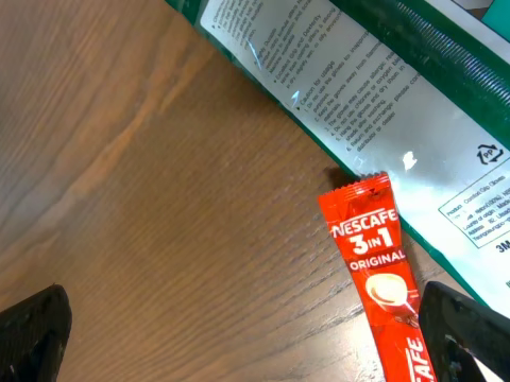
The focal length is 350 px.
Left of the end effector or right of it, where's the orange packet? Reply in plain English.

Aligning the TCP with the orange packet requires a shift to the right.

how far is the orange packet in front of gripper along the direction its pointing
I need it in inches. No need to be exact. Reply in plain English.

The approach depth from the fingertips to the orange packet is about 3 inches.

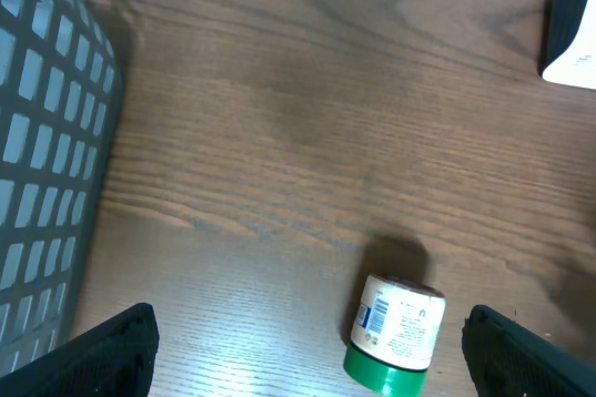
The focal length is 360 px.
Left of the end effector or right of it, where's the grey slotted basket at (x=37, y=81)? Reply in plain English.

Aligning the TCP with the grey slotted basket requires a shift to the left.

how far is the grey slotted basket in front of gripper along the direction its pointing
I need it in inches. No need to be exact. Reply in plain English.

The approach depth from the fingertips to the grey slotted basket is about 5 inches.

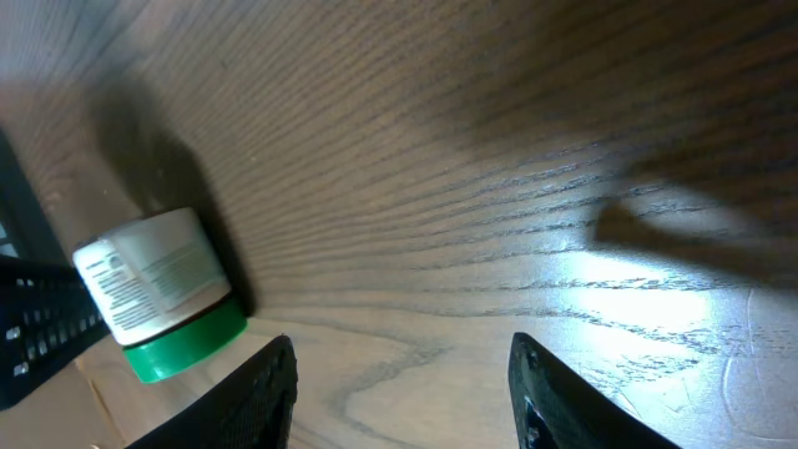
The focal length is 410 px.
Left of the end effector or right of it, where's the lid? Reply in plain English.

Aligning the TCP with the lid requires a shift to the left.

how far is the lid in front of gripper along the direction its pointing
I need it in inches. No need to be exact. Reply in plain English.

The approach depth from the fingertips to the lid is about 4 inches.

